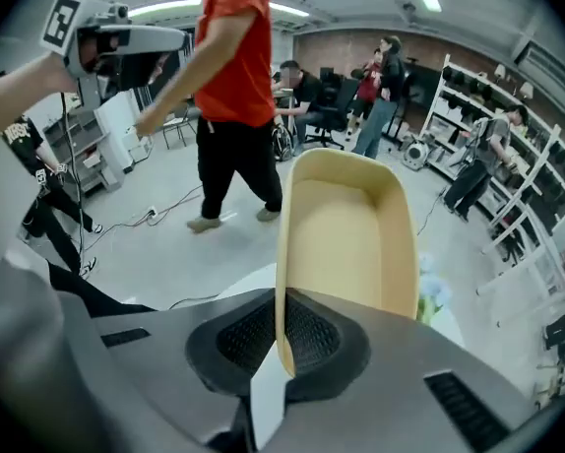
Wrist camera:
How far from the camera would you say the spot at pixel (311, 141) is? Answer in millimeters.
2083
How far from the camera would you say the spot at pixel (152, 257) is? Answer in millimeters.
1012
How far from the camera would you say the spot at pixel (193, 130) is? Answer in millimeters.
2716
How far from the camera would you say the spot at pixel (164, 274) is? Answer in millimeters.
944
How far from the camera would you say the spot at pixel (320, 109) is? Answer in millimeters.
1473
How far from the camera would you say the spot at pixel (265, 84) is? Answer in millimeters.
411
